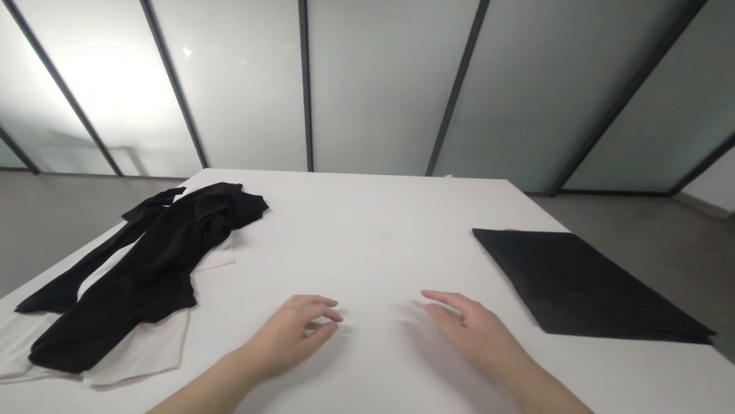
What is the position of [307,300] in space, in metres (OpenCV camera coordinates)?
(-0.100, 0.202, 0.420)

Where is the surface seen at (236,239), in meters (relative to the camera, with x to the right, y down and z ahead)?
(-0.339, 0.111, 0.624)

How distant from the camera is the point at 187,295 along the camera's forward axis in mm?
440

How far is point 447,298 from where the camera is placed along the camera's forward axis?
447mm

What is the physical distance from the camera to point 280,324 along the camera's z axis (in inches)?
14.13

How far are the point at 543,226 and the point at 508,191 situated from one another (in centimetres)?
26.1

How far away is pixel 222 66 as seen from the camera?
5.243ft

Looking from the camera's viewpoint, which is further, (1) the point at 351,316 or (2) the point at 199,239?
(2) the point at 199,239

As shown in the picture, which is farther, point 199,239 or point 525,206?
point 525,206

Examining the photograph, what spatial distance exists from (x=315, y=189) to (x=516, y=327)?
2.313ft

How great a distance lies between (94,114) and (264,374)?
118.38 inches

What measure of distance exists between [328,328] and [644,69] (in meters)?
2.752

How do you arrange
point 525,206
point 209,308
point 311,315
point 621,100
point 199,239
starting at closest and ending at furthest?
point 311,315, point 209,308, point 199,239, point 525,206, point 621,100

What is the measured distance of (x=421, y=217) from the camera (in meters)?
0.789

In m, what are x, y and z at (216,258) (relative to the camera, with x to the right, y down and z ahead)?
(-0.353, 0.158, 0.555)

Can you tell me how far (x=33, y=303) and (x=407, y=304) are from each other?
71.9 cm

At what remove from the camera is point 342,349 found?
410mm

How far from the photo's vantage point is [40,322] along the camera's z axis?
35.3cm

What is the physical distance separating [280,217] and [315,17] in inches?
67.43

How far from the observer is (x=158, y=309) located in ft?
1.327

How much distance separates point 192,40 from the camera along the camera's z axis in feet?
4.807

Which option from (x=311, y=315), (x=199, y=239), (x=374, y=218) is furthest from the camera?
(x=374, y=218)

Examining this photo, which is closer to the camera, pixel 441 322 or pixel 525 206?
pixel 441 322
